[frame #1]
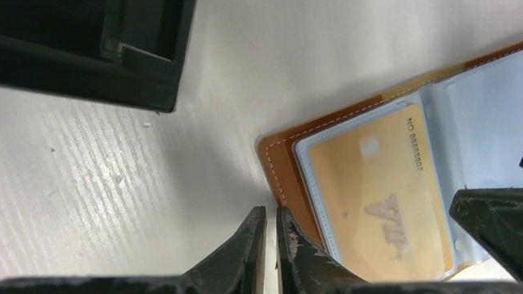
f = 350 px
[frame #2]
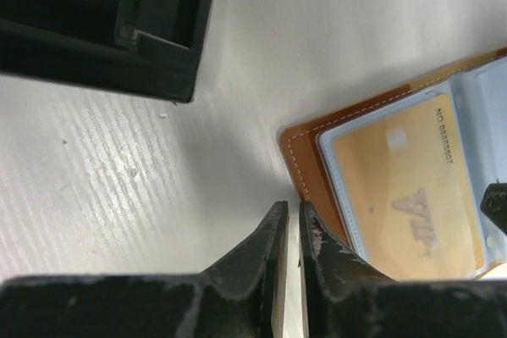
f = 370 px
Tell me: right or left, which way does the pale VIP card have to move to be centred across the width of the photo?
Left.
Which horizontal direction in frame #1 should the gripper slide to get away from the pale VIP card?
Left.
